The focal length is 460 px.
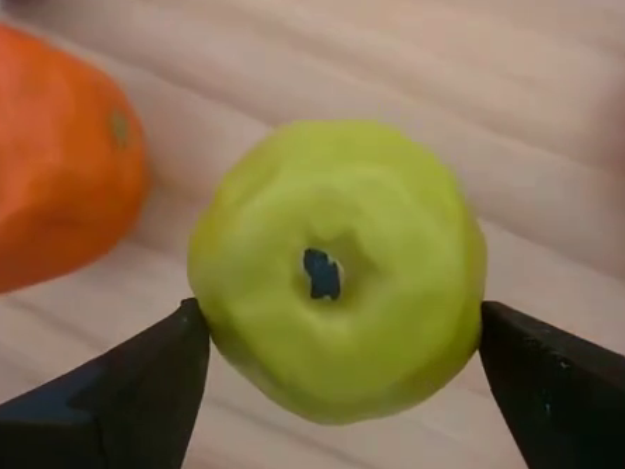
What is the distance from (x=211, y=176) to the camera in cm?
15.4

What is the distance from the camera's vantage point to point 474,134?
0.479 ft

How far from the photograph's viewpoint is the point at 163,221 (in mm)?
157

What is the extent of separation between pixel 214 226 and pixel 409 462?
0.111m

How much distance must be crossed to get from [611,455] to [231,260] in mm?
71

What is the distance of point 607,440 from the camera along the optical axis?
0.223 ft

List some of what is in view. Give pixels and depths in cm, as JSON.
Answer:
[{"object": "green apple", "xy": [336, 268], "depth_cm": 8.9}]

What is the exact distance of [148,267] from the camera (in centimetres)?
15.8

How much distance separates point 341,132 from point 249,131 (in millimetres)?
62

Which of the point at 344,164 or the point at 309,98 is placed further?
the point at 309,98

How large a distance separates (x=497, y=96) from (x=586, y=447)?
0.352ft

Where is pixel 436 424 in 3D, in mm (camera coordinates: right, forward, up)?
(41, 151, -64)

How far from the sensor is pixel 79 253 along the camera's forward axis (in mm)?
117

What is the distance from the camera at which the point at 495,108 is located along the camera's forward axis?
145 millimetres

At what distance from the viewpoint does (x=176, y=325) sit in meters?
0.088

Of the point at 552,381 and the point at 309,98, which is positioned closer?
the point at 552,381

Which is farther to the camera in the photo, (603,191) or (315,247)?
(603,191)

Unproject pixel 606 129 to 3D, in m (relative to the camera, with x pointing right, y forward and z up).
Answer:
(0.092, 0.143, 0.033)
